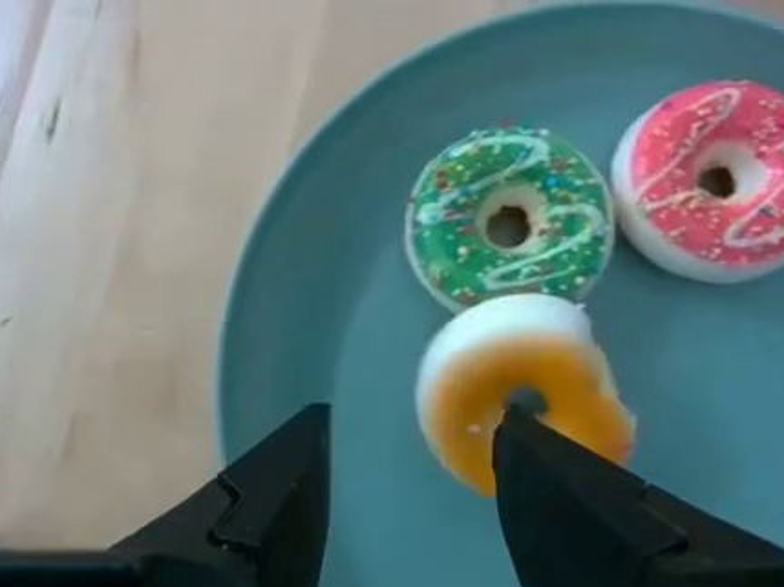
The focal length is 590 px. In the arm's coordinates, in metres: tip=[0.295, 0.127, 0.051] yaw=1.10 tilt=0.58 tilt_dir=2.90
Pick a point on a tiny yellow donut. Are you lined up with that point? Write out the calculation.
Tiny yellow donut: pixel (516, 346)
Spot straight below the gripper: (428, 440)
Gap right in the picture ≈ 0.019 m
Gap up in the picture ≈ 0.018 m
Picture right, in the arm's axes = (cos(yaw), sin(yaw)) = (cos(1.10), sin(1.10)) = (0.454, 0.891)
Picture up, in the arm's axes = (-sin(yaw), cos(yaw)) = (-0.891, 0.454)
Move = gap right × picture right + gap up × picture up = 0.019 × (0.454, 0.891) + 0.018 × (-0.891, 0.454) = (-0.007, 0.025) m
New position = tip + move = (0.295, 0.127) + (-0.007, 0.025) = (0.288, 0.152) m
Length of the move = √((-0.007)² + 0.025²) = 0.026 m
Lined up (within 0.02 m)? 0.026 ≥ 0.02, so no
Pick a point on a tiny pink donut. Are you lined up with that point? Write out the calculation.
Tiny pink donut: pixel (726, 163)
Spot straight below the gripper: (428, 440)
Gap right in the picture ≈ 0.069 m
Gap up in the picture ≈ 0.062 m
Picture right, in the arm's axes = (cos(yaw), sin(yaw)) = (cos(1.10), sin(1.10)) = (0.454, 0.891)
Picture up, in the arm's axes = (-sin(yaw), cos(yaw)) = (-0.891, 0.454)
Move = gap right × picture right + gap up × picture up = 0.069 × (0.454, 0.891) + 0.062 × (-0.891, 0.454) = (-0.024, 0.090) m
New position = tip + move = (0.295, 0.127) + (-0.024, 0.090) = (0.271, 0.217) m
Length of the move = √((-0.024)² + 0.090²) = 0.093 m
Lined up (within 0.02 m)? 0.093 ≥ 0.02, so no
